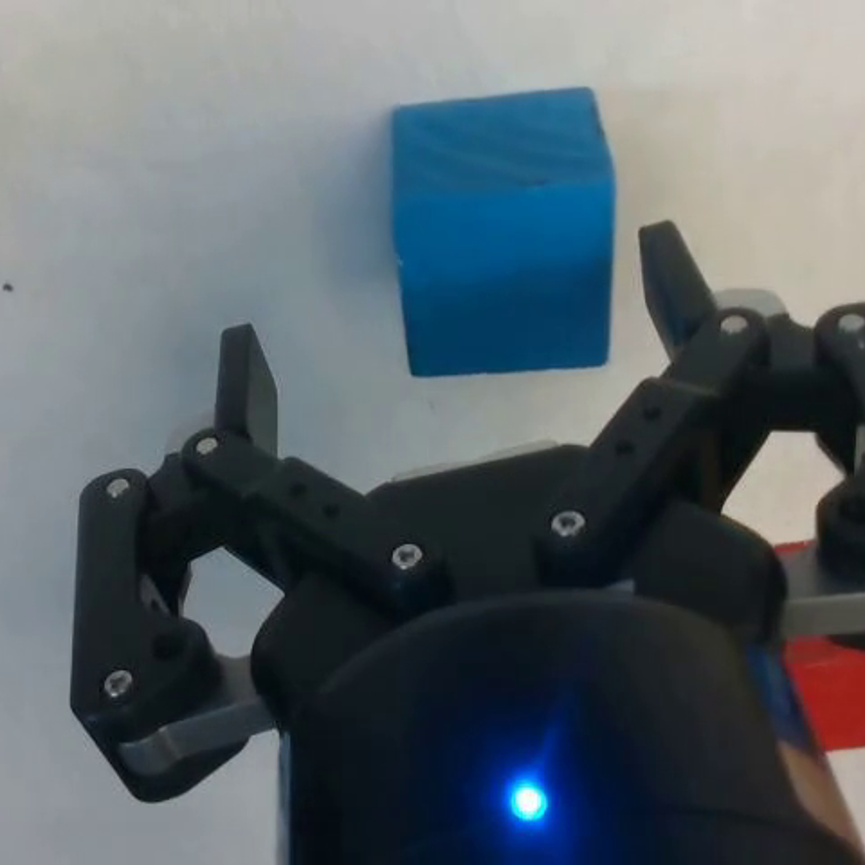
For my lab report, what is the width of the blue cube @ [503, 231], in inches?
1.9 inches.
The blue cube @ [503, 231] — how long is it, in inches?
2.7 inches.
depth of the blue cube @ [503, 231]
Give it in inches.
9.5 inches.
